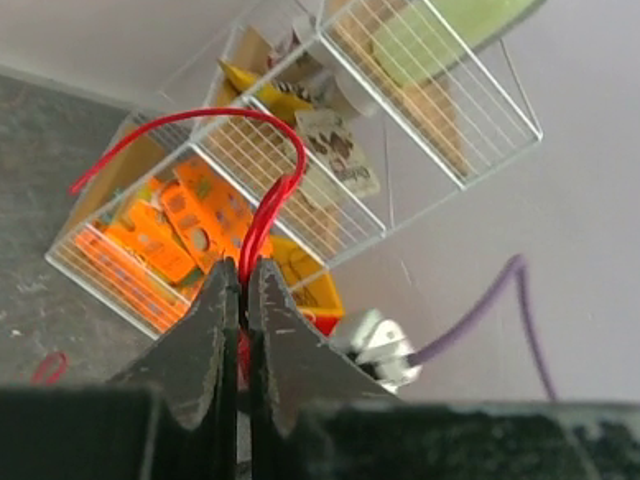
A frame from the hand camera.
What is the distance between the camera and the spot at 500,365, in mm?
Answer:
907 mm
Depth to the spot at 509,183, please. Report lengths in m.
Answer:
0.917 m
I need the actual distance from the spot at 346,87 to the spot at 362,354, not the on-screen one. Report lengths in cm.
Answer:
43.0 cm
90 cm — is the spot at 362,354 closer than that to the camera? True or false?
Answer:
True
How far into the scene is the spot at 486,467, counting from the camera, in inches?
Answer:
1.3 in
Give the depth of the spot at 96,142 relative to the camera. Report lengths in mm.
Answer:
843 mm
